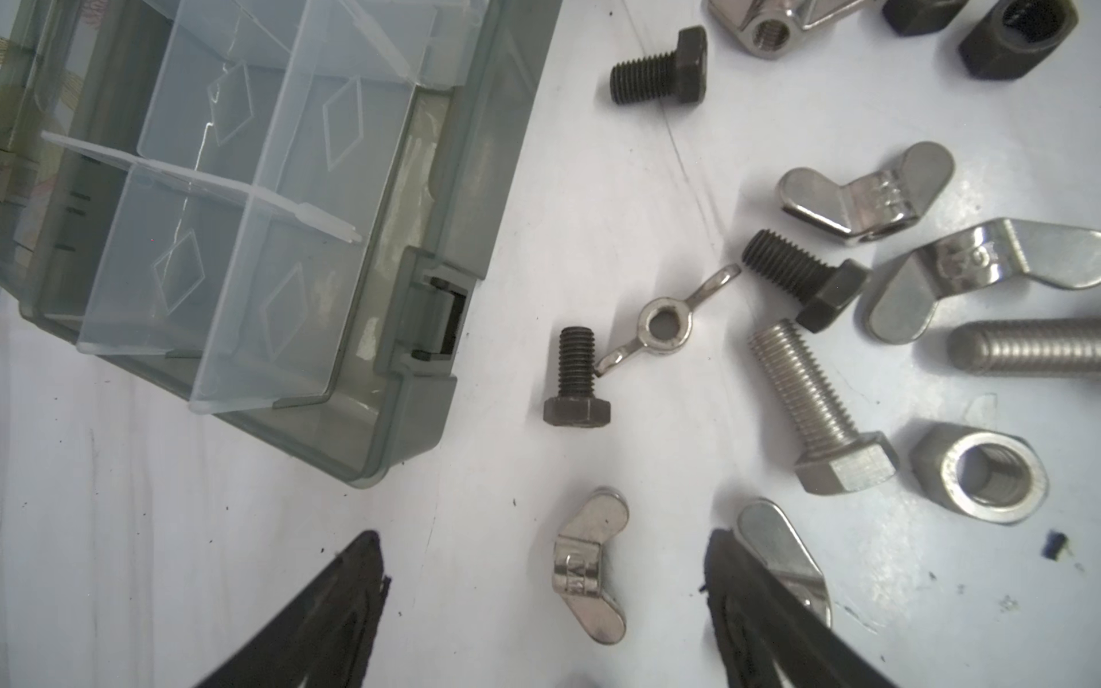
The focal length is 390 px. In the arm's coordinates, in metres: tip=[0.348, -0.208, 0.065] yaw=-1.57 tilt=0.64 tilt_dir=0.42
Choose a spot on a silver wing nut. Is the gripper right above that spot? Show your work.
Silver wing nut: at (589, 575)
Going straight down, the gripper lands at: (584, 490)
Error right in the image ≈ 0.004 m
Error up in the image ≈ -0.023 m
Image right, in the arm's axes = (cos(yaw), sin(yaw)) = (cos(-1.57), sin(-1.57)) = (0.001, -1.000)
Image up, in the arm's axes = (-sin(yaw), cos(yaw)) = (1.000, 0.001)
Move = error right × image right + error up × image up = 0.004 × (0.001, -1.000) + (-0.023) × (1.000, 0.001) = (-0.023, -0.004) m
Goal = tip + move = (0.348, -0.208) + (-0.023, -0.004) = (0.325, -0.212) m
Length of the move = √((-0.023)² + (-0.004)²) = 0.023 m
Lined up (within 0.02 m)? 0.023 ≥ 0.02, so no
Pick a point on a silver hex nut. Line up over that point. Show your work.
Silver hex nut: at (982, 476)
Going straight down, the gripper lands at: (584, 490)
Error right in the image ≈ 0.119 m
Error up in the image ≈ 0.013 m
Image right, in the arm's axes = (cos(yaw), sin(yaw)) = (cos(-1.57), sin(-1.57)) = (0.001, -1.000)
Image up, in the arm's axes = (-sin(yaw), cos(yaw)) = (1.000, 0.001)
Move = error right × image right + error up × image up = 0.119 × (0.001, -1.000) + 0.013 × (1.000, 0.001) = (0.013, -0.119) m
Goal = tip + move = (0.348, -0.208) + (0.013, -0.119) = (0.361, -0.327) m
Length of the move = √(0.013² + (-0.119)²) = 0.120 m
Lined up before moving (within 0.02 m)? 0.120 ≥ 0.02, so no
